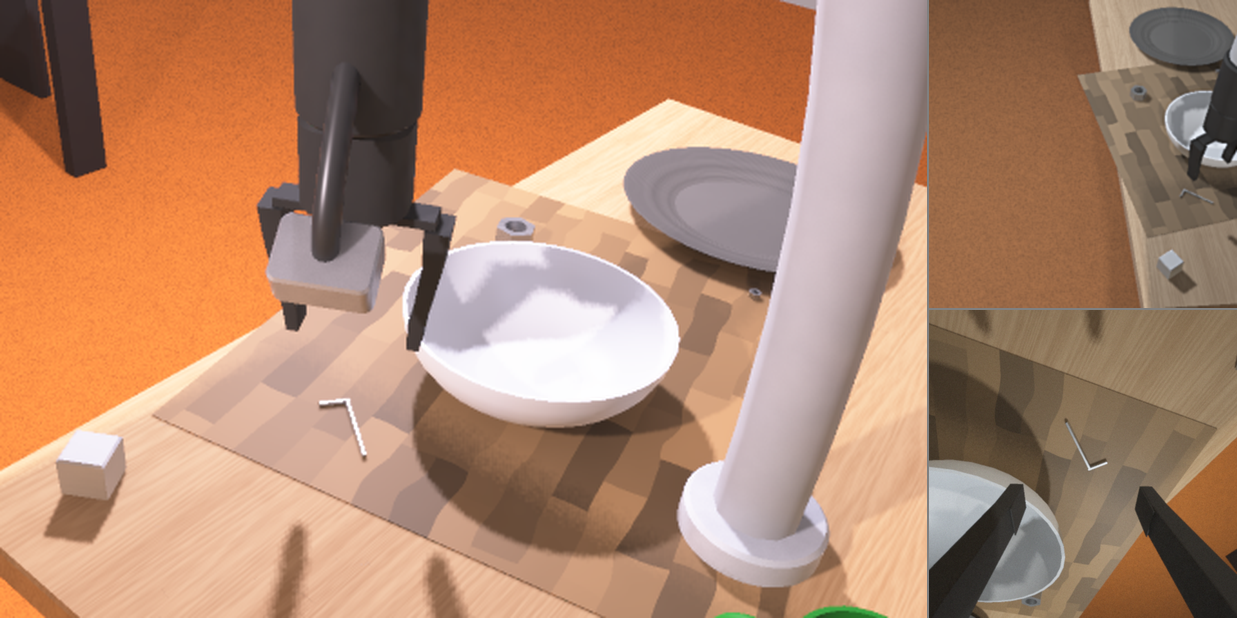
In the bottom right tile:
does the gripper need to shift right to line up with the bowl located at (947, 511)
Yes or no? no
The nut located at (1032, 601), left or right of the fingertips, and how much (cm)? left by 8.5
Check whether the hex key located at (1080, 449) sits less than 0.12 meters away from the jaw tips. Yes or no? yes
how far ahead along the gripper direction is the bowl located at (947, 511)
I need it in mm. 85
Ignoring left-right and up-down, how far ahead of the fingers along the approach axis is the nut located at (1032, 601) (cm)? 8.6
